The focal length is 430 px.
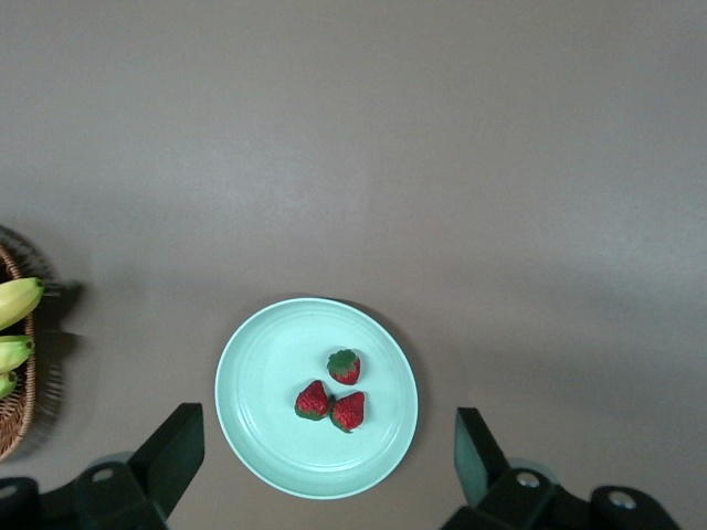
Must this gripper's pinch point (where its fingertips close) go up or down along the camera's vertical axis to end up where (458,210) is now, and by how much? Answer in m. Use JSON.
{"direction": "up", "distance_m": 0.117}

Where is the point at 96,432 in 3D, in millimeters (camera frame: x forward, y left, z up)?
(474, 291, -182)

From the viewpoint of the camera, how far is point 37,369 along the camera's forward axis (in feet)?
1.568

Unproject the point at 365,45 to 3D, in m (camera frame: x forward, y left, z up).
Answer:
(0.396, -0.008, 0.208)

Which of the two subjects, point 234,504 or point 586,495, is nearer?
point 586,495

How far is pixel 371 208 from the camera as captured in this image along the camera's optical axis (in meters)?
0.408

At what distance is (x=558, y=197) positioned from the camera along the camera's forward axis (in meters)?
0.382

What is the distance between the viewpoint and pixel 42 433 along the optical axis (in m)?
0.485

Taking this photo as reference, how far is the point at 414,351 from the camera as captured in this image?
414 millimetres

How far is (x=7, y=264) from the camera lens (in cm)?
43.1

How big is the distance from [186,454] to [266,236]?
1.012 feet

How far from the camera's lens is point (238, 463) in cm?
45.3

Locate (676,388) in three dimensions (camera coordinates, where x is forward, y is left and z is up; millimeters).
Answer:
(381, -287, -106)

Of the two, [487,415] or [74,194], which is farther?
[74,194]

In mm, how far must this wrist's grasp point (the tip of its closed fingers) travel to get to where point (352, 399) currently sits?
251

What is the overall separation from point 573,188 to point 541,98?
8.4 cm

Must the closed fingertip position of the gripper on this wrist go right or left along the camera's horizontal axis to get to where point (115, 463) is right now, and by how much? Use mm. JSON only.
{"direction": "left", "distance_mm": 52}

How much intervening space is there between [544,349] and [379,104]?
0.275 meters

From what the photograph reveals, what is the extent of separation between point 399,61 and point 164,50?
0.236m

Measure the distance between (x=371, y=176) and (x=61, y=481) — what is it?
0.492m

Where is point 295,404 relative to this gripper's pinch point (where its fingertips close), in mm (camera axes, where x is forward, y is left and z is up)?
(241, 48, -66)

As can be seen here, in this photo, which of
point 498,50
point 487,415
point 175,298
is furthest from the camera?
point 175,298

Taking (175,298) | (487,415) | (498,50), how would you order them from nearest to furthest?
(498,50)
(487,415)
(175,298)

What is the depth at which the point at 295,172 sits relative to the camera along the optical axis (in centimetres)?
41.6

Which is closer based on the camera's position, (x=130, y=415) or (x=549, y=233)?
(x=549, y=233)

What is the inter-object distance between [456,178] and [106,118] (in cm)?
36.2

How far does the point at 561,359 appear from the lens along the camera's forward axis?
1.291 ft
